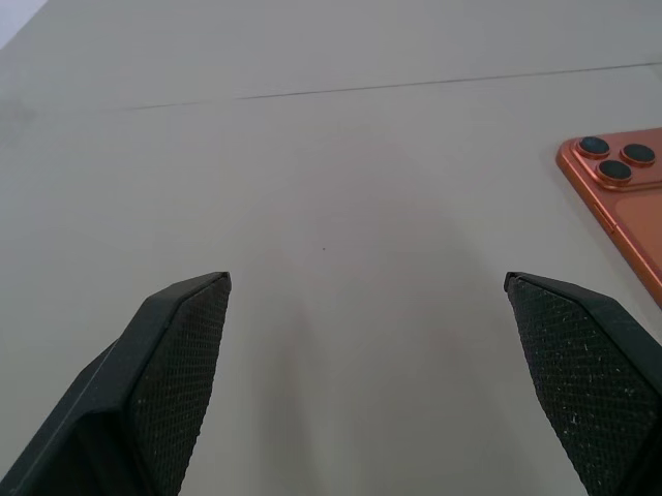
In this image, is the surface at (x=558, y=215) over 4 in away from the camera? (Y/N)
Y
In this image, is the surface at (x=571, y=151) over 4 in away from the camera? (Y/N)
Y
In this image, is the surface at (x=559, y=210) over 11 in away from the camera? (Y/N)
N
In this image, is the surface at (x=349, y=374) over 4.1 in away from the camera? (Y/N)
Y
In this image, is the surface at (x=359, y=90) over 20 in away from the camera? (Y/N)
N
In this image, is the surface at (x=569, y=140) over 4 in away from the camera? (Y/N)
Y
